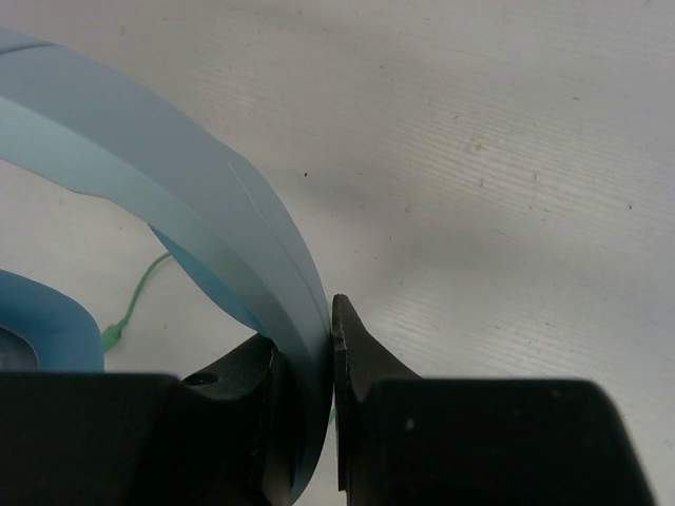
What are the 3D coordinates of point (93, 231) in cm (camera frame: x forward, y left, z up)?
(35.1, 20.9, 2.4)

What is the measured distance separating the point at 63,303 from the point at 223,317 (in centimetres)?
14.8

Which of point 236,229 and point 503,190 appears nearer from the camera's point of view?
point 236,229

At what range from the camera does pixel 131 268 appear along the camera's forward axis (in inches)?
13.55

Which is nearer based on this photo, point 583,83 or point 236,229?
point 236,229

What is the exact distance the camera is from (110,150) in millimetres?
64

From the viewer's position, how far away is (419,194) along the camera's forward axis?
26.5 centimetres

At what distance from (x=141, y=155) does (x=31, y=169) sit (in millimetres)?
16

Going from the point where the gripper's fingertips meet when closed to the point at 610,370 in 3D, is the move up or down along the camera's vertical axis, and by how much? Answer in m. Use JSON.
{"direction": "down", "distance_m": 0.050}

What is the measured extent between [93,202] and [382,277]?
253 mm

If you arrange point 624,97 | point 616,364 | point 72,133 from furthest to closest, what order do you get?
point 616,364 → point 624,97 → point 72,133

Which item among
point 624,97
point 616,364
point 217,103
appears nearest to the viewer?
point 624,97

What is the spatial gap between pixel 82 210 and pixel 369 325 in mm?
264

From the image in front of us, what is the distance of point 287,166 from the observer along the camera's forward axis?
0.948ft

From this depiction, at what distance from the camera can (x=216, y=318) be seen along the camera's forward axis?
32.5 cm

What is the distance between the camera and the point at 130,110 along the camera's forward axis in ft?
0.243

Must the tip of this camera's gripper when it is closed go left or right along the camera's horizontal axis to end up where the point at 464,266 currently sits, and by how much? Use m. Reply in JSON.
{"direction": "right", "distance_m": 0.087}

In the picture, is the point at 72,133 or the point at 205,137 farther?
the point at 205,137

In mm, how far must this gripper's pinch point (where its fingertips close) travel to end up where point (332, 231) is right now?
142

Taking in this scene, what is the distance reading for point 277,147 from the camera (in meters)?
0.289

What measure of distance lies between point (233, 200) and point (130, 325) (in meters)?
0.323

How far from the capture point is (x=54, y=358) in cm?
16.8

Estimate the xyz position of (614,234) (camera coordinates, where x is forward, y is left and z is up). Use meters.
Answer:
(0.235, -0.159, 0.014)

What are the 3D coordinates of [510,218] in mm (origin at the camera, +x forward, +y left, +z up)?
(251, -105, 25)

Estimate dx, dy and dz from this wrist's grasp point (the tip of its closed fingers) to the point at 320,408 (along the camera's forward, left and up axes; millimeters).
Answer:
(-48, -2, -20)

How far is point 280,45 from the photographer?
0.278 metres

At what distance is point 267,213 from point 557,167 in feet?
0.693
